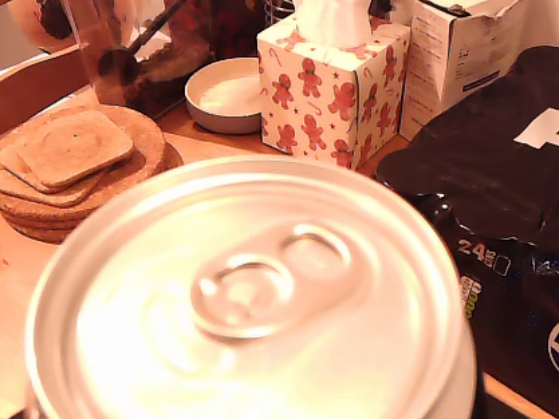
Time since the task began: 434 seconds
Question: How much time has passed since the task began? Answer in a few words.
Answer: 434 seconds

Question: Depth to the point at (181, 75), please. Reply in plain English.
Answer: The distance from the camera to the point at (181, 75) is 74.6 cm.

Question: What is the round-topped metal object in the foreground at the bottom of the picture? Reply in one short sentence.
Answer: It is a drink can with a ring pull.

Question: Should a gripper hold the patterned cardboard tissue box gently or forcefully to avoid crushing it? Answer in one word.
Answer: Gently

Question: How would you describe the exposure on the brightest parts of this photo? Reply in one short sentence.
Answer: The brightest parts are overexposed and washed out.

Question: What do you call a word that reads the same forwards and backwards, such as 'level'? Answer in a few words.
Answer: A palindrome

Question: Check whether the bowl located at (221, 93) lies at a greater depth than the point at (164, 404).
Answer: Yes

